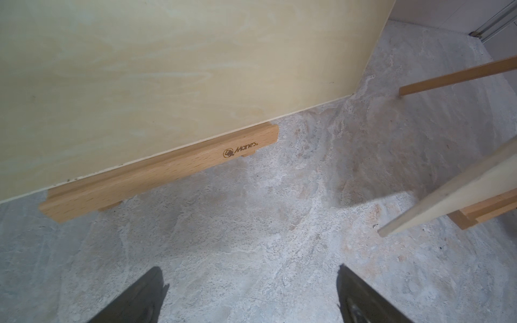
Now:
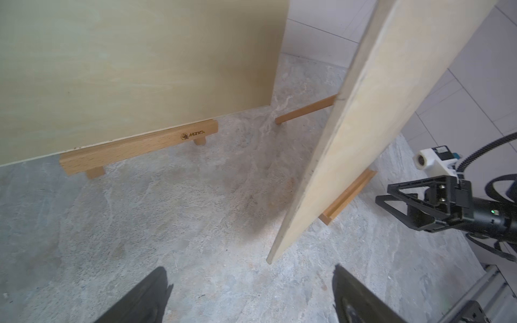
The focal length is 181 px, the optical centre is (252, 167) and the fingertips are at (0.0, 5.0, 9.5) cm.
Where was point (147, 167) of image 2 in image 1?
[176, 191]
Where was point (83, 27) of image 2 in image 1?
out of view
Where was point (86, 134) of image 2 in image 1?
[82, 160]
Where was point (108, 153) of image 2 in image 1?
[115, 189]
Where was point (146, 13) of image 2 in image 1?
out of view
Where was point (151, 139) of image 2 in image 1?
[179, 162]
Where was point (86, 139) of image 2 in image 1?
[83, 168]
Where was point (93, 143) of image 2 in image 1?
[94, 171]
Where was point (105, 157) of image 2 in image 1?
[111, 195]
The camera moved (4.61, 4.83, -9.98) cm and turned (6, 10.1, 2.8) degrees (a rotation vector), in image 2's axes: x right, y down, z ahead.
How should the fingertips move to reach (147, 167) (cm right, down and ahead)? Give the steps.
Match in image 1: (176, 191)
Lens distortion: small
With the camera's turn undone = (176, 191) rotated by (-6, -10.1, -2.8) degrees = (135, 219)
Shift in y = 219 − 167 = 52 px
Pixels from centre = 219 − 167 = 52 px
Depth = (focal length × move down − pixels from centre × move ahead) ÷ shift = (181 × 4.83 − 52 × (-9.98)) ÷ 52 = (874.23 − (-518.96)) ÷ 52 = 1393.19 ÷ 52 = 26.8 cm
Right of the camera = (x − centre x) × depth ÷ focal length = (147 − 252) × 26.8 ÷ 181 = -15.5 cm
Down from the camera = (y − centre y) × depth ÷ focal length = (167 − 167) × 26.8 ÷ 181 = 0.0 cm
From the fingertips = (right, down, depth) − fingertips = (-15.5, 0.0, 26.8) − (0.0, 5.0, 9.5) = (-15.5, -5.0, 17.3) cm
Is that point where the fingertips would close? no
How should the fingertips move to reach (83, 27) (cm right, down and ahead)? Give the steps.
Match in image 1: out of view, so can't triangulate
Depth by eye ≈ 15.9 cm
Right of the camera ≈ -14.8 cm
Down from the camera ≈ -11.6 cm
From the fingertips = (right, down, depth) − fingertips = (-14.8, -11.6, 15.9) − (0.0, 5.0, 9.5) = (-14.8, -16.6, 6.4) cm
Is that point where the fingertips would close? no
